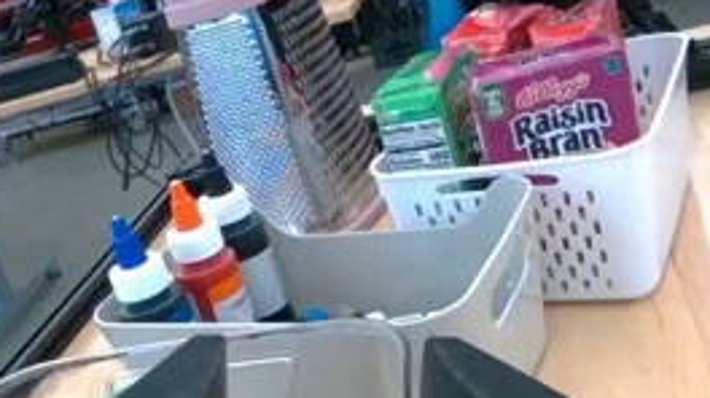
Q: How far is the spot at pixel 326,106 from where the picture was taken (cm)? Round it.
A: 64 cm
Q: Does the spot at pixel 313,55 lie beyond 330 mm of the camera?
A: yes
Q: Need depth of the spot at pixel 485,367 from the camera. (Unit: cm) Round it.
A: 10 cm
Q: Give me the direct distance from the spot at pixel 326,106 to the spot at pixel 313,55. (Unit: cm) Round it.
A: 4 cm
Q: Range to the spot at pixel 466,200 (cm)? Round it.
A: 46 cm
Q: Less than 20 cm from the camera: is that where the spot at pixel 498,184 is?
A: no
